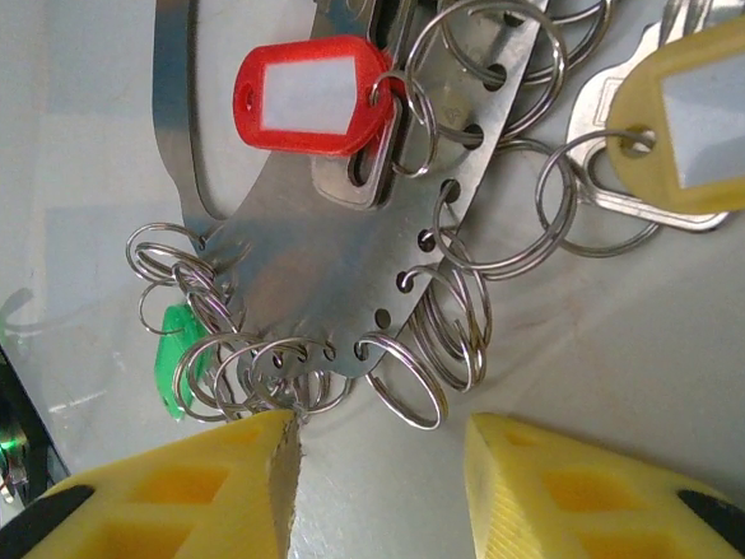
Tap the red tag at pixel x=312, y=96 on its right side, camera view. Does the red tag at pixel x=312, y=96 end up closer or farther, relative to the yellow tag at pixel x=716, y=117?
Farther.

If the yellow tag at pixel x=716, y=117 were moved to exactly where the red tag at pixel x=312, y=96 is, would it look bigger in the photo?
No.

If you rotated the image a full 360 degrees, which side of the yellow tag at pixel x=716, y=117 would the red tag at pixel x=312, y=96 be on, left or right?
Left.

